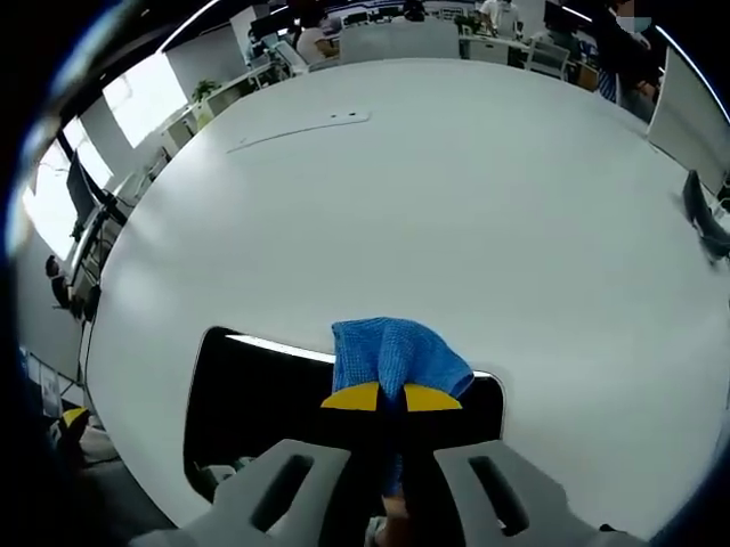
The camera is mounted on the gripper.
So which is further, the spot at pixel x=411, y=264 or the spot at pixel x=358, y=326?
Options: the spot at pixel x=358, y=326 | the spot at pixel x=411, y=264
the spot at pixel x=411, y=264
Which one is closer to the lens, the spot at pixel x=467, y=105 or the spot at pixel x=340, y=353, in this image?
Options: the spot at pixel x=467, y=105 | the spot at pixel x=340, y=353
the spot at pixel x=340, y=353
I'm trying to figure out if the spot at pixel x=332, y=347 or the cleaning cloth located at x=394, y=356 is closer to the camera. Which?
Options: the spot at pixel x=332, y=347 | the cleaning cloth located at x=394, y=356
the cleaning cloth located at x=394, y=356
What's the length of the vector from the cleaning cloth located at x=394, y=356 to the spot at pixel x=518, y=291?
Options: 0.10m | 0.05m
0.10m
